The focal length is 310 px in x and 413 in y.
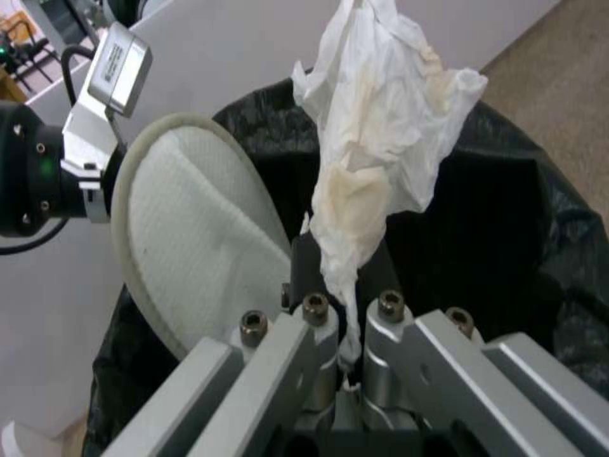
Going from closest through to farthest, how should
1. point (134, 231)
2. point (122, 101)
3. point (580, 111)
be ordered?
point (134, 231) → point (122, 101) → point (580, 111)

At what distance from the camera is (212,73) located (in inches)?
19.67

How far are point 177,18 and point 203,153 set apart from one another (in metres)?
0.34

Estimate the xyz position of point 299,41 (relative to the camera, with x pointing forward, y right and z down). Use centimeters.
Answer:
(53.9, -1.2, -24.3)

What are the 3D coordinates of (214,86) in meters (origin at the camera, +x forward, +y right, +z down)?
(0.507, -0.151, -0.173)

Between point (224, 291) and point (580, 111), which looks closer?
point (224, 291)

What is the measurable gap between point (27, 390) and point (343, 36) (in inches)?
28.46

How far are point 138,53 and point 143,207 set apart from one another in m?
0.09

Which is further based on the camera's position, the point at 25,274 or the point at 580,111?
the point at 580,111

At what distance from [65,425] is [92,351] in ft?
0.48

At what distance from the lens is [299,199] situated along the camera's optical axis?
251mm

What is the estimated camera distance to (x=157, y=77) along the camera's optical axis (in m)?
0.47

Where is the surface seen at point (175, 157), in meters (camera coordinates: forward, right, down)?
(0.180, -0.076, -0.031)

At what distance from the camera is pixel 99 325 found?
1.824 ft

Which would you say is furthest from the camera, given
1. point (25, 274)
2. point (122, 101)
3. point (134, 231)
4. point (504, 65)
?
point (504, 65)

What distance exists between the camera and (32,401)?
0.56 m

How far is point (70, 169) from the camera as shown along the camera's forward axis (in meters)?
0.19

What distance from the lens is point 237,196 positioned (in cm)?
21.3

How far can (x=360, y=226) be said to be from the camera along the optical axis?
0.11m

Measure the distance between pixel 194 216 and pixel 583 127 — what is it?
2.341ft

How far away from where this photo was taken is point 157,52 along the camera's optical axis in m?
0.46

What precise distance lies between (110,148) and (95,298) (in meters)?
0.43

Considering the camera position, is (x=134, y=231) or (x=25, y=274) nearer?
(x=134, y=231)
